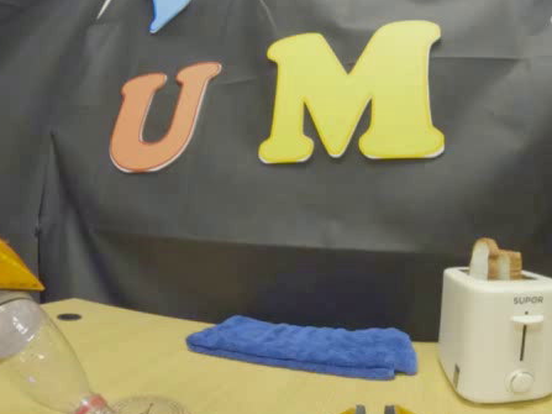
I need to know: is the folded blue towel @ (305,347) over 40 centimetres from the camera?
Yes.

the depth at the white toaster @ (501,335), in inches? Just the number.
13.6

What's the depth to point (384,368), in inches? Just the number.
19.2

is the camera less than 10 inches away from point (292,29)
No.

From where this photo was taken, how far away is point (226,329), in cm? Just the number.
68.5

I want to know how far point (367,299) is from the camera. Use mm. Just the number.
658

